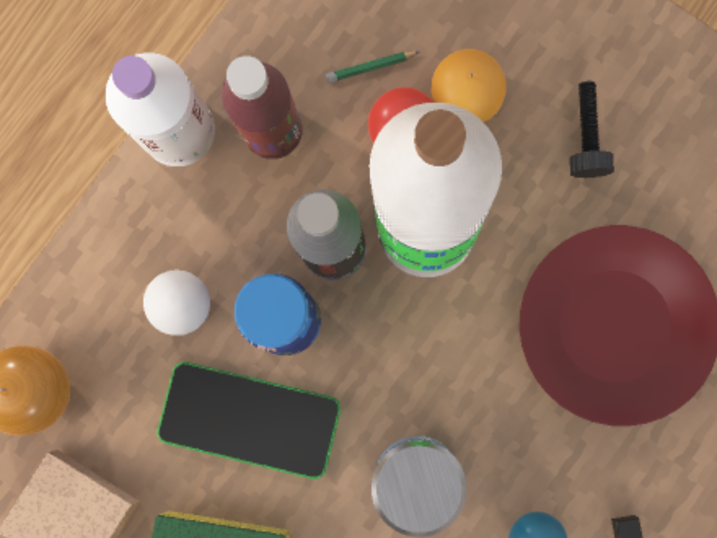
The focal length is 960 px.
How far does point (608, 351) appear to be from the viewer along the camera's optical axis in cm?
84.2

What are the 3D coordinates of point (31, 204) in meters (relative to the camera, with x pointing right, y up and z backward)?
(-0.506, 0.099, -1.516)

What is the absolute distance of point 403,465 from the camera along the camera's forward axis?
733mm

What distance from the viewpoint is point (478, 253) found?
863mm

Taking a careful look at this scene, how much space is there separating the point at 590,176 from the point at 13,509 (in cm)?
58.3

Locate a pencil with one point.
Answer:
[369,66]

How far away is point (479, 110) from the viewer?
83.0 centimetres

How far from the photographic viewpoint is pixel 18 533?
823 millimetres

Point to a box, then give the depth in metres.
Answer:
(69,517), 0.823 metres

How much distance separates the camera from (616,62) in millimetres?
881

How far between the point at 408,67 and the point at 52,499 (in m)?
0.49

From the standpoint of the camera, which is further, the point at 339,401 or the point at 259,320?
the point at 339,401

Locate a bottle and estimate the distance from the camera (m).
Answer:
(432, 186), 0.595 m

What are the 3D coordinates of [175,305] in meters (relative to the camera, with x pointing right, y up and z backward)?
(-0.154, -0.031, -0.813)

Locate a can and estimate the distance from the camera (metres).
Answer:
[417, 486], 0.730 metres

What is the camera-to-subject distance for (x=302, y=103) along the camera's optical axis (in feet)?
2.92

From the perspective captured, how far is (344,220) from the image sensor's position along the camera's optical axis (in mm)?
732

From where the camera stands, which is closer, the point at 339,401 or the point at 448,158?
the point at 448,158

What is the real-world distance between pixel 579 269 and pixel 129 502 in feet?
1.45

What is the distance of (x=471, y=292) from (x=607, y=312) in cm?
12.2
